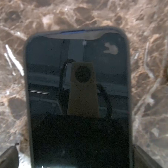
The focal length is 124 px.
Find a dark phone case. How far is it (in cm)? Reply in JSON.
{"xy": [129, 86], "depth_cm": 9.4}
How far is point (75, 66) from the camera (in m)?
0.094
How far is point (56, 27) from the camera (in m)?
0.096
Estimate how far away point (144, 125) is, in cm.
9.6
